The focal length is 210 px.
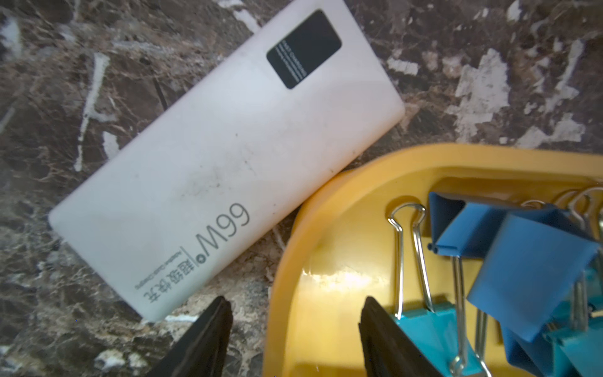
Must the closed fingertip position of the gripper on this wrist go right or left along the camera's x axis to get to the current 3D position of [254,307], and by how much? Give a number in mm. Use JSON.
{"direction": "left", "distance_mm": 25}

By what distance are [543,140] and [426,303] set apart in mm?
119

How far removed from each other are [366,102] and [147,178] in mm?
95

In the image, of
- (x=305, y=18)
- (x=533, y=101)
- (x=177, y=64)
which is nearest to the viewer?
(x=305, y=18)

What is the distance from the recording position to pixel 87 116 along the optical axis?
10.5 centimetres

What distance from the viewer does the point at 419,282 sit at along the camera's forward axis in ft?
0.432

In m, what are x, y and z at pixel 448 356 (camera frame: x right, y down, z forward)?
(0.095, 0.098, 0.131)

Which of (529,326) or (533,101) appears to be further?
(533,101)

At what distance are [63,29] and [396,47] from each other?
0.536 ft

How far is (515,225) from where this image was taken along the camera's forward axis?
3.51 inches

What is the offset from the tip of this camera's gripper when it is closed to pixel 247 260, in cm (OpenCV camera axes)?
(-2.8, -1.1, 2.7)

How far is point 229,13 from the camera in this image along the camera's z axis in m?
0.104

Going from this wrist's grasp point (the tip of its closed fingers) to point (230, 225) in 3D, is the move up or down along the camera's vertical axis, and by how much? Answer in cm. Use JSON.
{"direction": "up", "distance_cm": 3.5}

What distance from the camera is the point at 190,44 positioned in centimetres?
10.4

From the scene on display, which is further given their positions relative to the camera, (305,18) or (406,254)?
(406,254)

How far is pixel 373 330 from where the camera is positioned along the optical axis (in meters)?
0.078

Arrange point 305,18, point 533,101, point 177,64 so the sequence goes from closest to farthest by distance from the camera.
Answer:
point 305,18 < point 177,64 < point 533,101

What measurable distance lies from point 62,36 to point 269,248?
5.47 inches

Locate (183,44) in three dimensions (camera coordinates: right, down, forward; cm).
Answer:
(-5.5, -6.6, 10.4)

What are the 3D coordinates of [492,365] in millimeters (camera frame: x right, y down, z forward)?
(135, 114, 144)

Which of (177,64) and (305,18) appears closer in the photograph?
(305,18)

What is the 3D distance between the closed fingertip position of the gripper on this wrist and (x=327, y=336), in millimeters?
55

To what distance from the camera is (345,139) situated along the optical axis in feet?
0.302

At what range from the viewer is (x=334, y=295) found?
5.02 inches

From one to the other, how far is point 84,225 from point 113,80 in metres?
0.066

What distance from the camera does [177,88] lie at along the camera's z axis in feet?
0.349

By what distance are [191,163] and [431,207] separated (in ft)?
0.409
